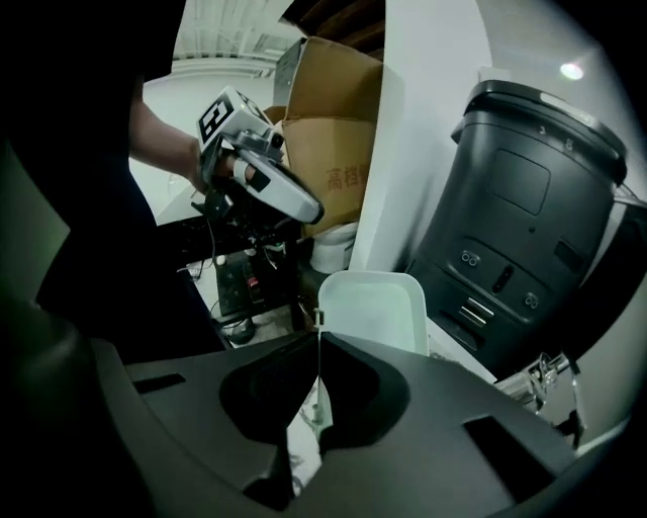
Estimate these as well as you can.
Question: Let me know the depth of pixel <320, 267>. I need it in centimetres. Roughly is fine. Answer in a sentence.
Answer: Pixel <320, 267> sits about 111 centimeters away.

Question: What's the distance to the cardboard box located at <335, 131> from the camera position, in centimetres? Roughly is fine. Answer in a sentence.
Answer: It's roughly 49 centimeters from the lens.

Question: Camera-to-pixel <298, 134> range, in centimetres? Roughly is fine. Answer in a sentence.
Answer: Its depth is about 44 centimeters.

